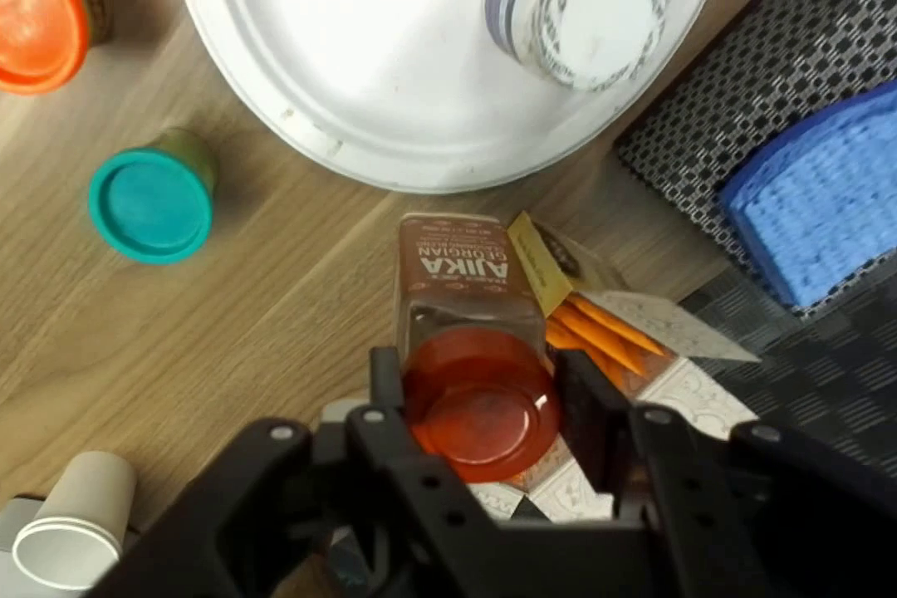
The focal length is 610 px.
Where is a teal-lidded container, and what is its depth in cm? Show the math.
Position in the image: (154, 181)
Opposite edges: (134, 148), (186, 256)
Apparent size = √((186 − 134)² + (256 − 148)²) = 120 px
True size ≈ 5.0 cm
Depth = focal length × true size ÷ apparent size = 610 × 5.0 ÷ 120 = 25.4 cm
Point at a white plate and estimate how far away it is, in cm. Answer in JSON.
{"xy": [379, 80], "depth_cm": 28.0}
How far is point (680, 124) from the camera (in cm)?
25.9
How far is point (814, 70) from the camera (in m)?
0.226
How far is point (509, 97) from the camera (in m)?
0.286
